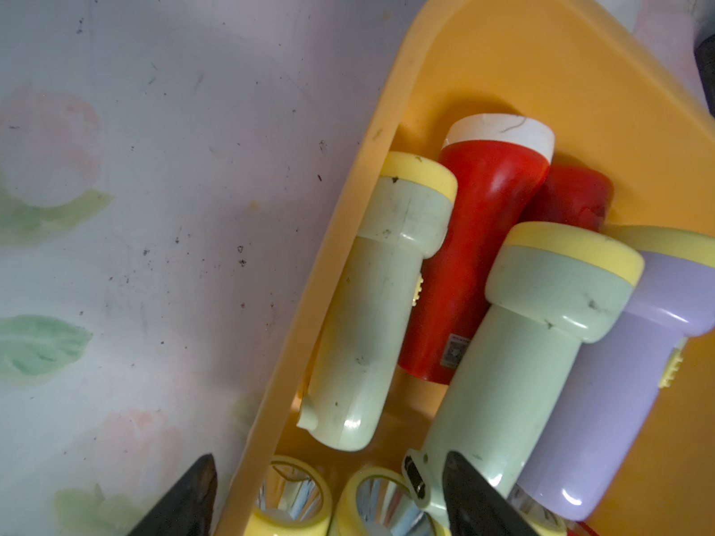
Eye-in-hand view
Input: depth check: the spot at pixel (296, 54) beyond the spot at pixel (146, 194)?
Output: Yes.
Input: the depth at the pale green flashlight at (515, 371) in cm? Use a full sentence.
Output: By my estimate, the pale green flashlight at (515, 371) is 11.9 cm from the camera.
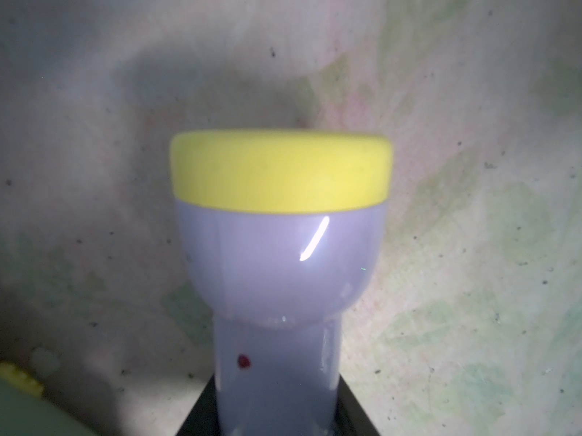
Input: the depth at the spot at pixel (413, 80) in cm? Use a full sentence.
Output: By my estimate, the spot at pixel (413, 80) is 8.2 cm from the camera.
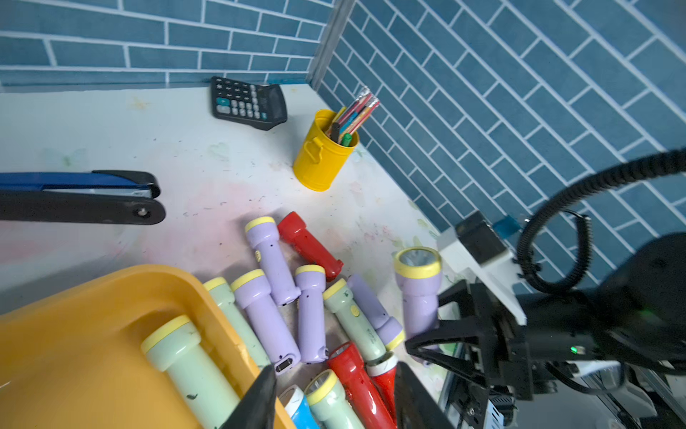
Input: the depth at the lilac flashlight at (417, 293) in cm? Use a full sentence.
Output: By my estimate, the lilac flashlight at (417, 293) is 25.6 cm from the camera.
